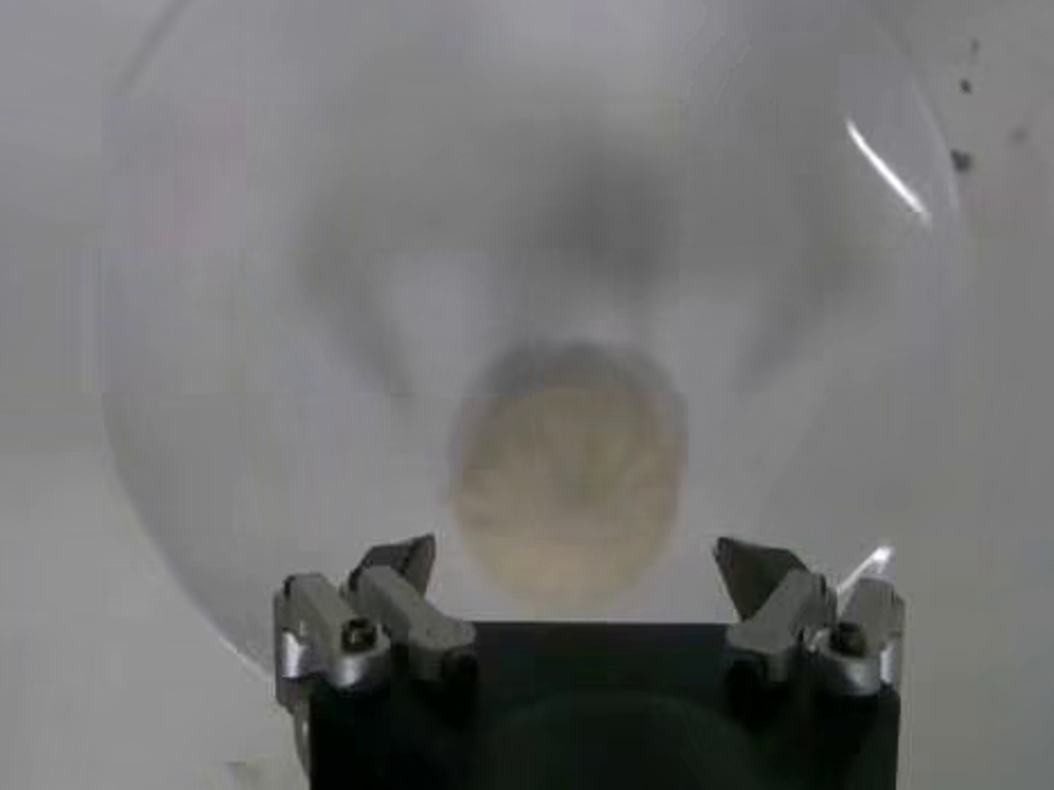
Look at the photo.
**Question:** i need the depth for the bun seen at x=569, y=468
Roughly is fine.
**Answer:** 283 mm

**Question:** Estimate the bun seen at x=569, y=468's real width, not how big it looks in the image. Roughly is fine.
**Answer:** 88 mm

